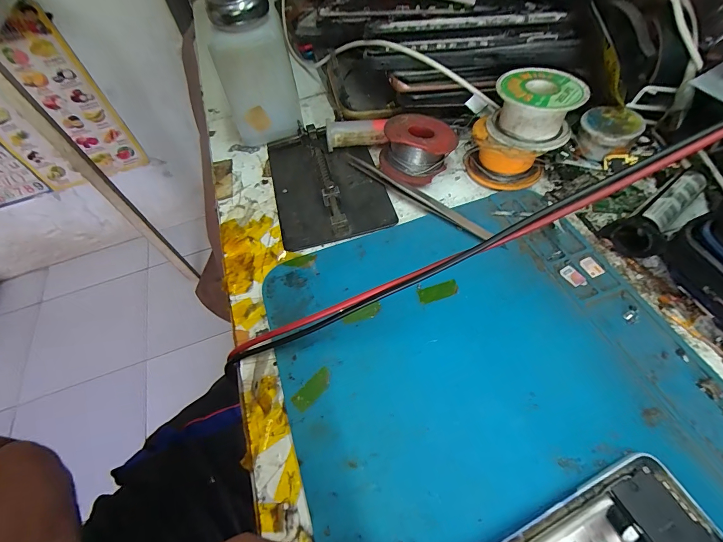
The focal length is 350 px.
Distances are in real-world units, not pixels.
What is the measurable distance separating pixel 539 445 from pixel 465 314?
7.0 cm

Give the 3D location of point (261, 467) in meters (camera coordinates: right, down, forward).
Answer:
(-0.046, 0.091, 0.160)

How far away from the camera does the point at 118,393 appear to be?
3.993 ft

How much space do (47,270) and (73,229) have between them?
243 mm

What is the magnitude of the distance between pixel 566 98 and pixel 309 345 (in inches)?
8.23

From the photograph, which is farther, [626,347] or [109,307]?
[109,307]

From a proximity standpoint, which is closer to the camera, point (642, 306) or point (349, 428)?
point (349, 428)

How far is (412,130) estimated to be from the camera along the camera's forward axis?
9.78 inches

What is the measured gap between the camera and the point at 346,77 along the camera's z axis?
30.3 centimetres

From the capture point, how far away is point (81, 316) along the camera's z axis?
4.788 ft

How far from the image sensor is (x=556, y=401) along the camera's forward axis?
167mm

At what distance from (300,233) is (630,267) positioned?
20.3 centimetres

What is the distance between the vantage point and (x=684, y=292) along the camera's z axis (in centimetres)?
19.0

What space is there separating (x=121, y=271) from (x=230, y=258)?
1578mm

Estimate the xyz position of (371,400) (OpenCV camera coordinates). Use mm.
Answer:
(5, 65, 174)

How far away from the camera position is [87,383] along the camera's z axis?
3.851ft

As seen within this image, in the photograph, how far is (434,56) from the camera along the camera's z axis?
10.54 inches

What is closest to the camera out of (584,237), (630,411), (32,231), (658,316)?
(630,411)

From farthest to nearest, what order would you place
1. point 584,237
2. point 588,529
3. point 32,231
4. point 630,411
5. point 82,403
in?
point 32,231, point 82,403, point 584,237, point 630,411, point 588,529

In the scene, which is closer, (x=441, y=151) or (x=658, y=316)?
(x=658, y=316)

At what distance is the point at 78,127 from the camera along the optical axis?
1.24 metres

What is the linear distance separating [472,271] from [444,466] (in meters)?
0.11

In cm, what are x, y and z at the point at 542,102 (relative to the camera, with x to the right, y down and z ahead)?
(10.6, -10.0, 20.5)
